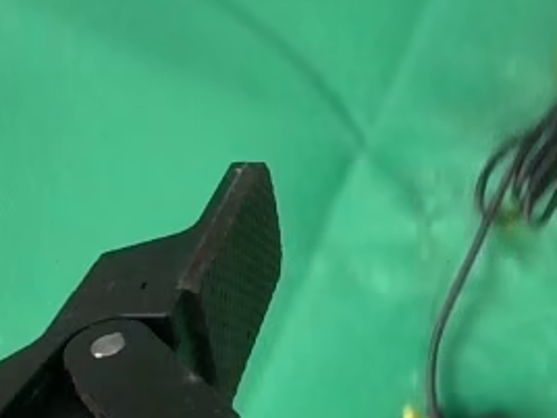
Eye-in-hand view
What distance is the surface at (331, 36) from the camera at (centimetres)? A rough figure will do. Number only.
29
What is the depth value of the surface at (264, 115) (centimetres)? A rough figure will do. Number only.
30
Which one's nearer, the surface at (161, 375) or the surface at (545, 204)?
surface at (161, 375)
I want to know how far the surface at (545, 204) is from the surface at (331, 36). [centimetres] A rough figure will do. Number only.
9
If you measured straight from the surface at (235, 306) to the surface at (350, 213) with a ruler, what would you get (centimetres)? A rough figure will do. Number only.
18
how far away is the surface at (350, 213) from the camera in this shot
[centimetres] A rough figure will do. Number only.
31
